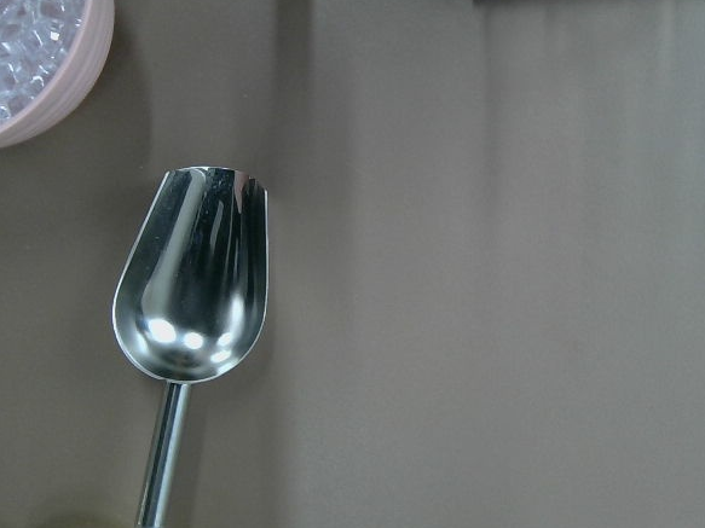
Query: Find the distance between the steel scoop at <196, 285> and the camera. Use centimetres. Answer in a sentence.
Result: Seen from the camera, the steel scoop at <196, 285> lies at a depth of 37.0 centimetres.
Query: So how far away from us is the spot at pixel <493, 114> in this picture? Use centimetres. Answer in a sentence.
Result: In camera coordinates, the spot at pixel <493, 114> has a depth of 39.5 centimetres.
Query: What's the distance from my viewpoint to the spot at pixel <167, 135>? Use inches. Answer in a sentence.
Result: Looking through the camera, the spot at pixel <167, 135> is about 15.8 inches away.
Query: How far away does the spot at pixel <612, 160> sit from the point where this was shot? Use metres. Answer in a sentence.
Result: The spot at pixel <612, 160> appears at a camera distance of 0.395 metres.
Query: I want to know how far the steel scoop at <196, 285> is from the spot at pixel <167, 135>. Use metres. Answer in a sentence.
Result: The steel scoop at <196, 285> and the spot at pixel <167, 135> are 0.113 metres apart.
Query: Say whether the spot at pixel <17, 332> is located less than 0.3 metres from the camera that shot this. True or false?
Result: False
